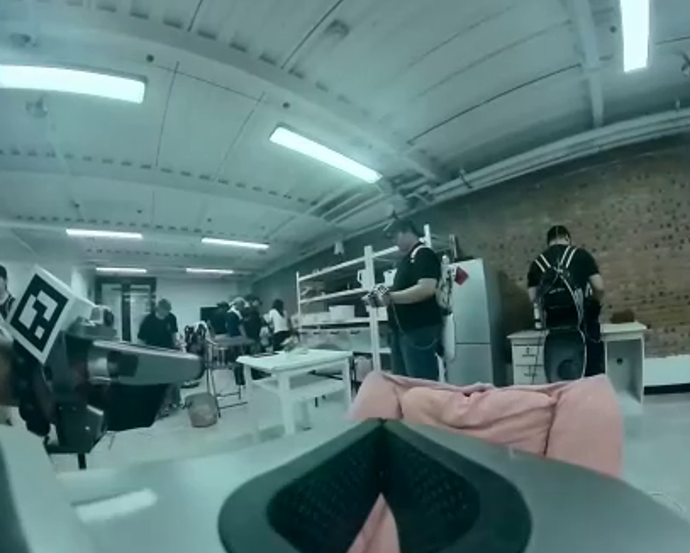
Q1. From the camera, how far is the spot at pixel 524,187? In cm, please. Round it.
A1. ~242 cm

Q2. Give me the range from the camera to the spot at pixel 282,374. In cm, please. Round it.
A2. ~155 cm

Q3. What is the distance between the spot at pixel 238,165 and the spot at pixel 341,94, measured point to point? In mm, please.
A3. ~1524 mm

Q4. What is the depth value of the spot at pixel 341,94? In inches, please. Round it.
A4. ~76 in

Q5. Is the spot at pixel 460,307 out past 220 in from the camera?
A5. no

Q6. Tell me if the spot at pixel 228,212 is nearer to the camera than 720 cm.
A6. yes

